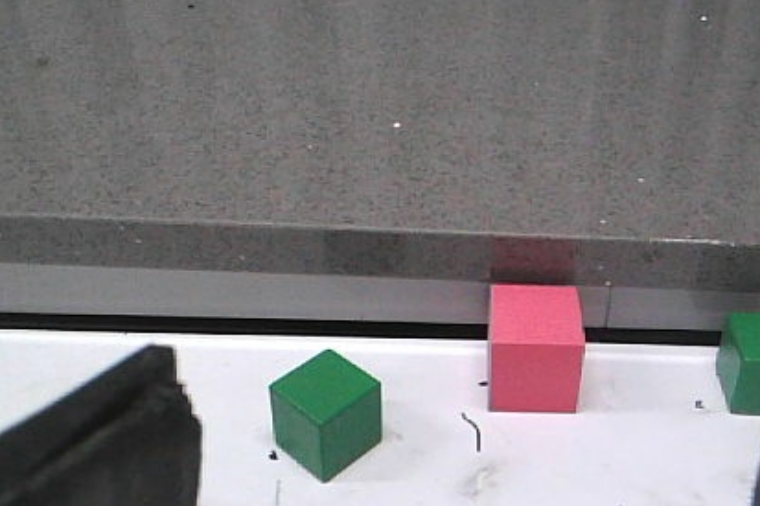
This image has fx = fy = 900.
Taking x to grow rightward, would the offset dx = x_object - x_centre for the pink block at column 536, row 321 be positive or negative?
(1) positive
(2) negative
1
Pick true or false: the pink block at column 536, row 321 is to the left of the green cube at column 326, row 403.
(1) false
(2) true
1
